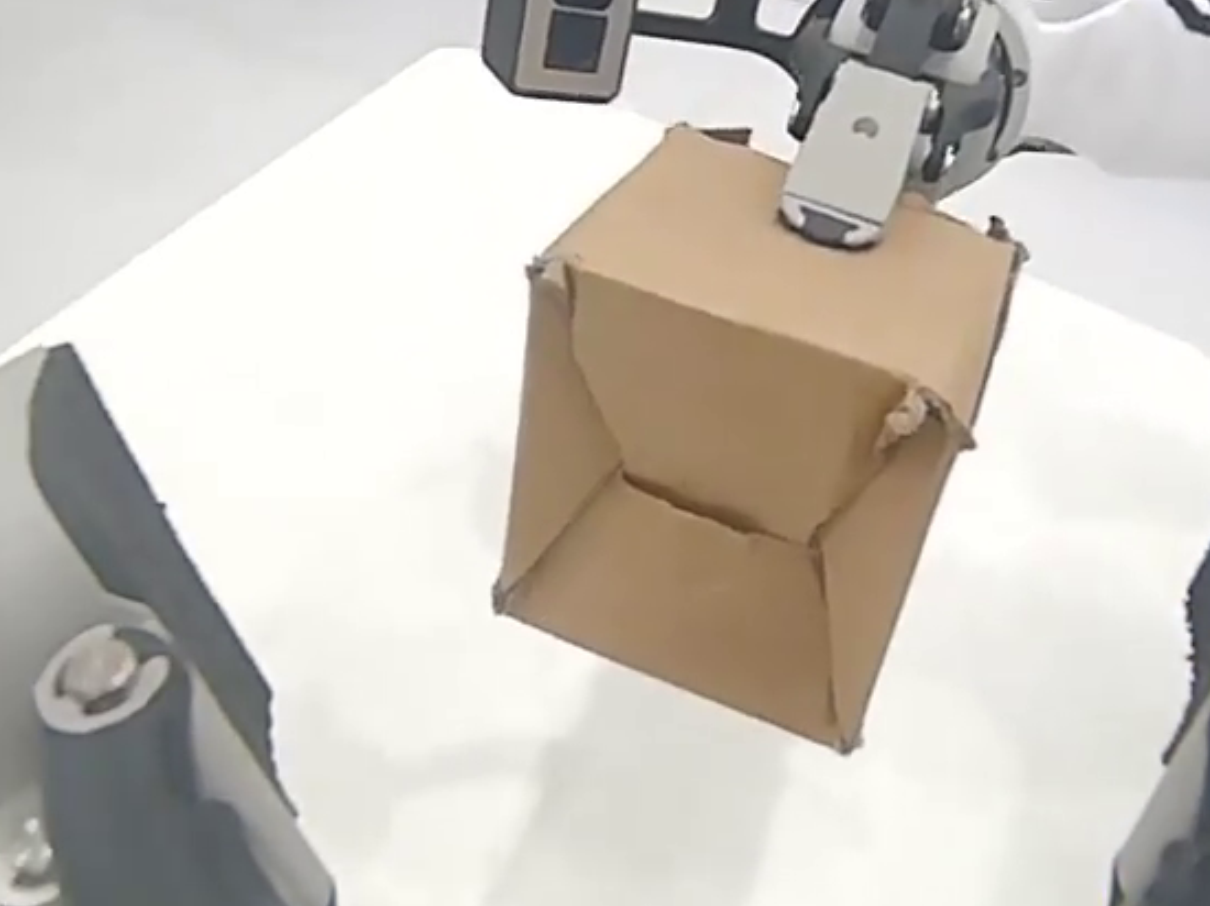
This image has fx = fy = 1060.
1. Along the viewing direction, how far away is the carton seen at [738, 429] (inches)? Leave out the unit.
7.1
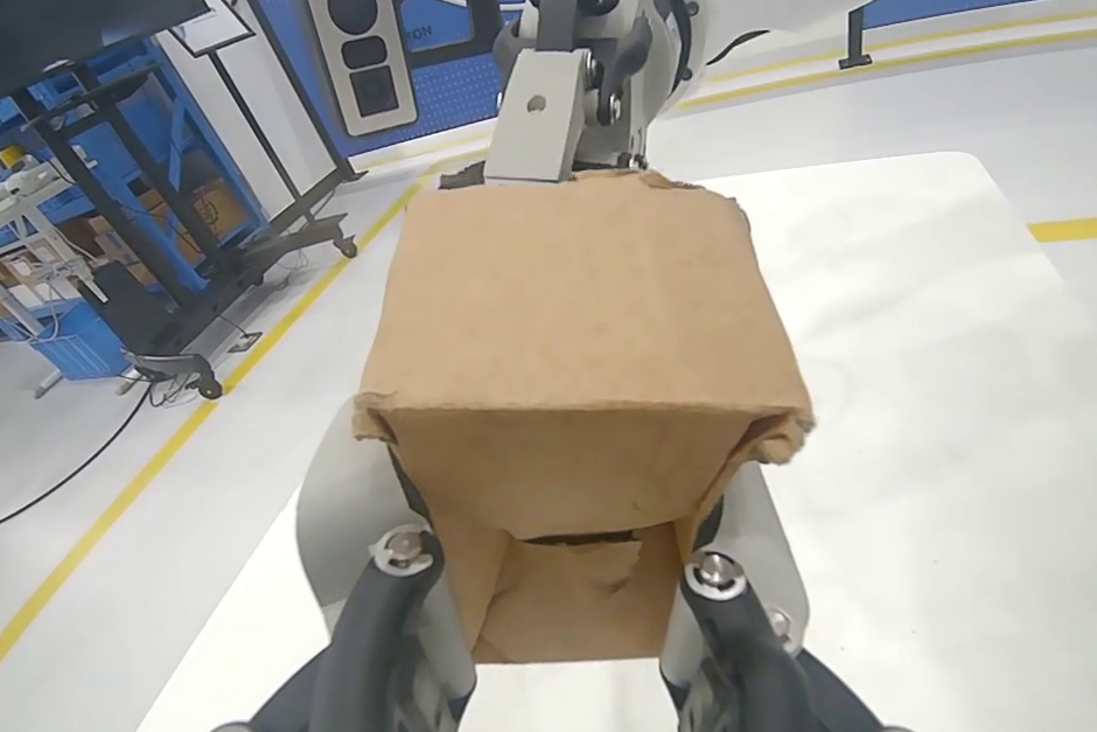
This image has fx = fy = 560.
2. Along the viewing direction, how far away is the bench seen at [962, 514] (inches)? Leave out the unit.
12.1
